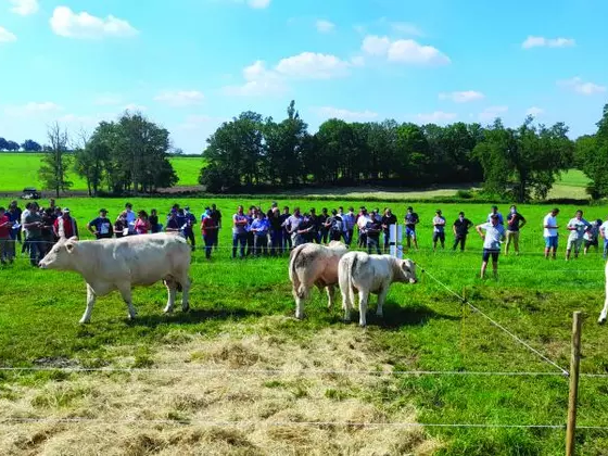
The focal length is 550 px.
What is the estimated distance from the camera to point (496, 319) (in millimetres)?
11758

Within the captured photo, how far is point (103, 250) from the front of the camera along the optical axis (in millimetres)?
12037

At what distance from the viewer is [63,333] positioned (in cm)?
1050

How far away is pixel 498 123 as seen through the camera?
2855 inches

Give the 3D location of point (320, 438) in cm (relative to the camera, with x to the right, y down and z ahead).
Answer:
(19, 239, 623)

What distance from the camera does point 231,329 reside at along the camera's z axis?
1097cm

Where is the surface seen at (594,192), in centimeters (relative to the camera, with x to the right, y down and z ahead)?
(3488, -423, 6615)

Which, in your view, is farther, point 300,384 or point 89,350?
point 89,350

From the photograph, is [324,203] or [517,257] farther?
[324,203]

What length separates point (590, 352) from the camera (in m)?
9.67

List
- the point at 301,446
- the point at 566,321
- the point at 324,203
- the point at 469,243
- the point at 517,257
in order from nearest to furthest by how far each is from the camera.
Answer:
the point at 301,446
the point at 566,321
the point at 517,257
the point at 469,243
the point at 324,203

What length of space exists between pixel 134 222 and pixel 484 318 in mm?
13300

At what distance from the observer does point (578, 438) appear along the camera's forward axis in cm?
648

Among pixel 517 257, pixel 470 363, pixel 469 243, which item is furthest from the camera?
pixel 469 243

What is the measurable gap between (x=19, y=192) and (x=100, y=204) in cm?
2444

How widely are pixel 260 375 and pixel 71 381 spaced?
2.77m

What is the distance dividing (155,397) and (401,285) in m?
9.21

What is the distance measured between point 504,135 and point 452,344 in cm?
6263

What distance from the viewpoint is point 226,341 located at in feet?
32.4

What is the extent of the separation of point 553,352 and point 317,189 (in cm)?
7048

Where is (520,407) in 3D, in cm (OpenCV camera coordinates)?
(286, 237, 725)

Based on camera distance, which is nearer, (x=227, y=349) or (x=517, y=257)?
(x=227, y=349)

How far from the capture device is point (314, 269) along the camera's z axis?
1209 centimetres
